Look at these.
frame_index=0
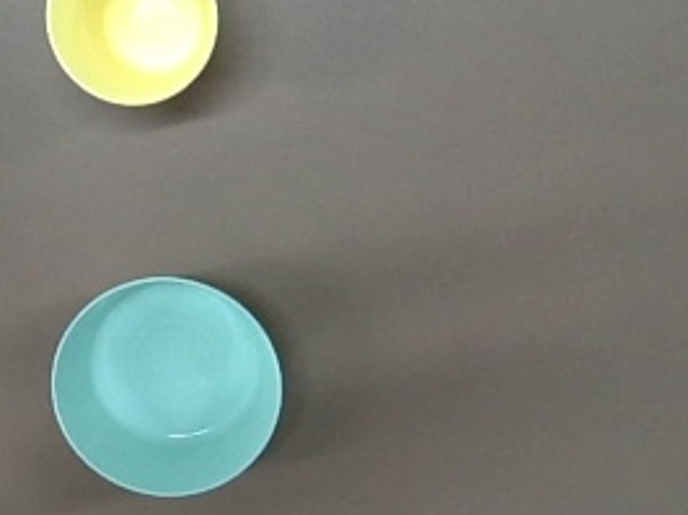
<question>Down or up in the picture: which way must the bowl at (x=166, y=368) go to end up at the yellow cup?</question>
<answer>up</answer>
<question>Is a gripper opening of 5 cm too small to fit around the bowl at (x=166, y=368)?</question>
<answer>Yes</answer>
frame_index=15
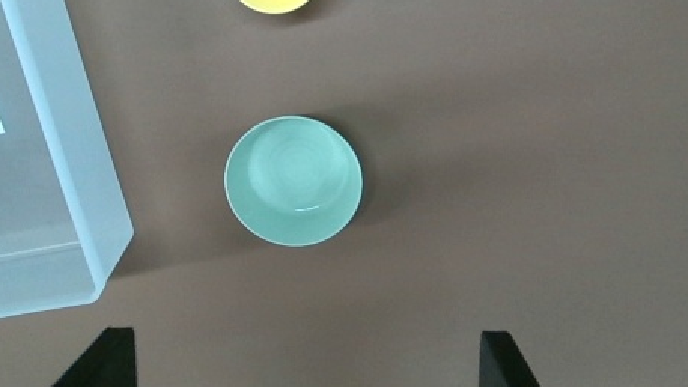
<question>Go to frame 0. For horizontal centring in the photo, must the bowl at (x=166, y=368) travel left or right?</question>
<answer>right</answer>
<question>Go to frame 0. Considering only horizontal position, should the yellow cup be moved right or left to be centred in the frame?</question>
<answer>right</answer>
